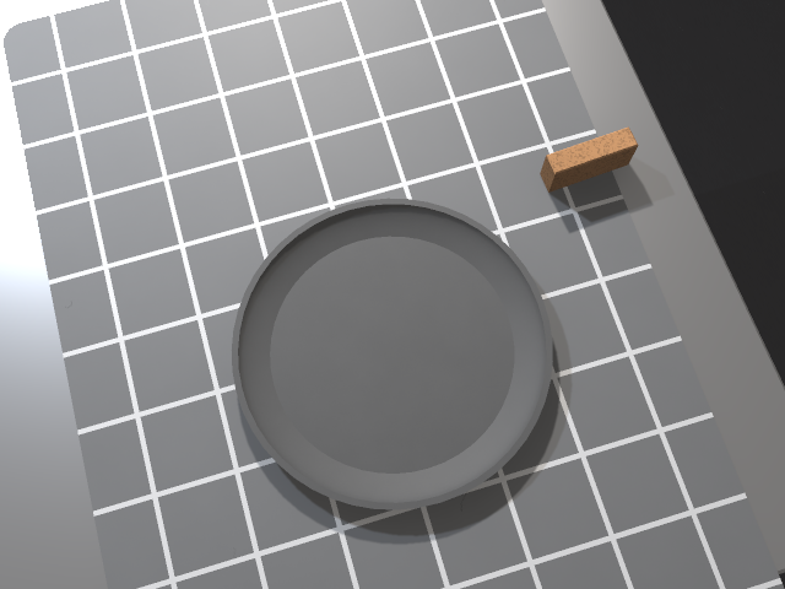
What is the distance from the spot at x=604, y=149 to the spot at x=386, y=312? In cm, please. 15.9
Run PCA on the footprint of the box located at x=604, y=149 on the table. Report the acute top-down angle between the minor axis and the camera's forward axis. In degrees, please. 20
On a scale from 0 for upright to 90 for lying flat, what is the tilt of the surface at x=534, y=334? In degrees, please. 59
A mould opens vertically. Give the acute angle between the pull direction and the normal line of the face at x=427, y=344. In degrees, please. 0
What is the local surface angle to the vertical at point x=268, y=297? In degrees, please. 63
